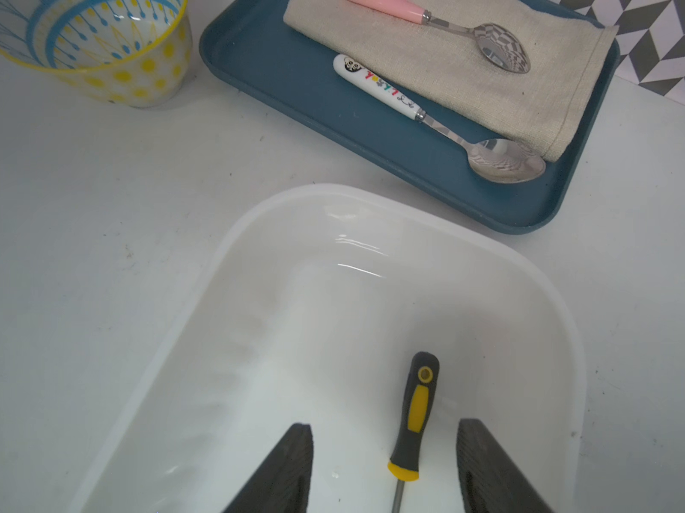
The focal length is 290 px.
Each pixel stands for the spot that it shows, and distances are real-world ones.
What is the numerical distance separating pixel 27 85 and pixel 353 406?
1.118 ft

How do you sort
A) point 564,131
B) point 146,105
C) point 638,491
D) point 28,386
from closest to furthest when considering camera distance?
point 638,491 < point 28,386 < point 564,131 < point 146,105

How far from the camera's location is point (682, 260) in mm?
197

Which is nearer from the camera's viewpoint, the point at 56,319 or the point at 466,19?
the point at 56,319

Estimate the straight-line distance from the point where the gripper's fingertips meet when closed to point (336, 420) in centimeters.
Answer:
8.0

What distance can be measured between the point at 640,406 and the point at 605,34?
0.27 m

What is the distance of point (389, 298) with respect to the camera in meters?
0.18

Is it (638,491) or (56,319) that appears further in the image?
(56,319)

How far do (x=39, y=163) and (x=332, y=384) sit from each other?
0.26 meters

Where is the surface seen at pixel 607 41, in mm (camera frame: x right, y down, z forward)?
(214, -163, 223)

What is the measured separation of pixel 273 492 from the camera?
0.06m

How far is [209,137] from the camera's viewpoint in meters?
0.23

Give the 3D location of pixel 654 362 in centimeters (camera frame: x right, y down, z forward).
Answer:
(20.6, 6.5, 17.5)

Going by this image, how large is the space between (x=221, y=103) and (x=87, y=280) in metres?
0.15

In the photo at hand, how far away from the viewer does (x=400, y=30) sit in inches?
9.39

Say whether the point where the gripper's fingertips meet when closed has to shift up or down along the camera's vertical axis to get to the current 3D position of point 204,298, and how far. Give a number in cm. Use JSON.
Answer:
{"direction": "up", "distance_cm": 3.3}

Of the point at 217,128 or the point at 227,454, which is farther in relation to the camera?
the point at 217,128

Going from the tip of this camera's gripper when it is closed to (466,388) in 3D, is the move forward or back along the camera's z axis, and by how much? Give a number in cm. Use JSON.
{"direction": "forward", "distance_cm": 7.4}

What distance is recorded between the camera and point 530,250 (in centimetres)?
19.9

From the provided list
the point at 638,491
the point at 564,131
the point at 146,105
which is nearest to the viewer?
the point at 638,491

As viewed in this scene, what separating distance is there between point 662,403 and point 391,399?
0.17 metres

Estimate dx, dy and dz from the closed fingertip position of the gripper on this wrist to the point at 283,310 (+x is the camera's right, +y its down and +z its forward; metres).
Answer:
(-0.048, -0.021, 0.093)

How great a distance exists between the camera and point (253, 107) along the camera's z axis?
0.24 meters

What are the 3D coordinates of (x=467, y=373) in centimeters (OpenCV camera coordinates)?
(7.7, 6.7, 16.9)

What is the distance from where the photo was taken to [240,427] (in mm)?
166

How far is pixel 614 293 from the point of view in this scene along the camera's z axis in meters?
0.19

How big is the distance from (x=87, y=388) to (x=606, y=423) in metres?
0.31
